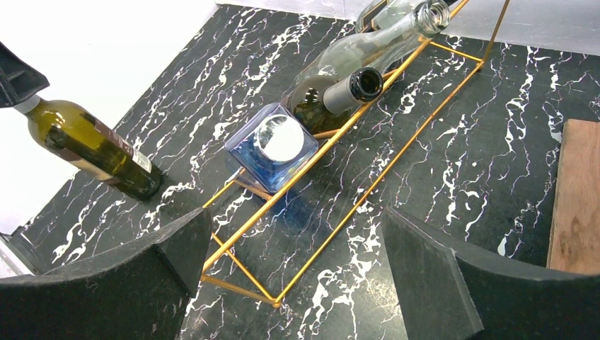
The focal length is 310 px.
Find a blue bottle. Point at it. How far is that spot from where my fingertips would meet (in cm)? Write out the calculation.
Where the fingertips would meet: pixel (284, 209), depth ≈ 14.9 cm
Blue bottle: pixel (272, 145), depth ≈ 21.4 cm
Forward = object depth - fingertip depth = 21.4 - 14.9 = 6.5 cm
Right of the fingertips ≈ -1.2 cm
Down from the fingertips ≈ -3.7 cm
Straight-line distance = √(forward² + right² + down²) = √(6.5² + (-1.2)² + (-3.7)²) = 7.6 cm
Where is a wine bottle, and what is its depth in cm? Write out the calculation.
Position in the image: (69, 132)
Edge pixels: (50, 152), (84, 109)
Size in pixels = √((84 - 50)² + (152 - 109)²) = 55 px
Real size ≈ 7.2 cm
Depth = focal length · real size / size in pixels = 310 · 7.2 / 55 = 40.6 cm
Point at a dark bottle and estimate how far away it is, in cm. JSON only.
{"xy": [323, 100], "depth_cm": 31.6}
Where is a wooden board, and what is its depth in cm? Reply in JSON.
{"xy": [574, 251], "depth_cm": 35.0}
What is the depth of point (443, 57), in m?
0.550
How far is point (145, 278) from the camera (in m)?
0.085
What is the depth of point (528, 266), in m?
0.074
